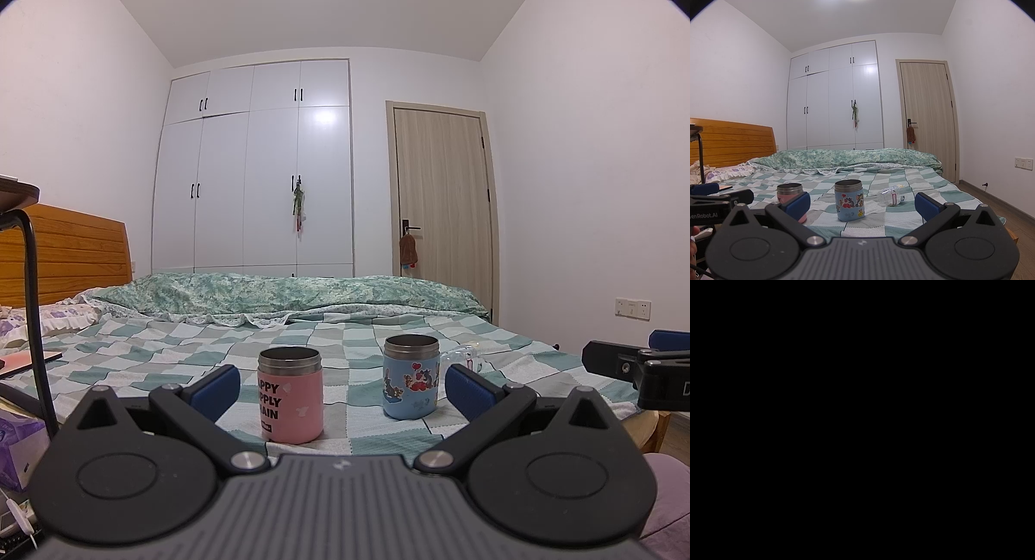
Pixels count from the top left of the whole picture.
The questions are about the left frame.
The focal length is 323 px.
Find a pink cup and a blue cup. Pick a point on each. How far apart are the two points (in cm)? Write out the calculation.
Pink cup: at (290, 395), depth ~ 34.8 cm
Blue cup: at (409, 376), depth ~ 40.6 cm
Gap across the image ~ 14.7 cm
Depth gap = 40.6 - 34.8 = 5.8 cm
Distance = sqrt(gap across the image**2 + depth gap**2) = sqrt(14.7**2 + 5.8**2) = 15.8 cm
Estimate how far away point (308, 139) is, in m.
2.381
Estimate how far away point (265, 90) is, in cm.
233.8
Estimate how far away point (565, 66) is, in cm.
125.0
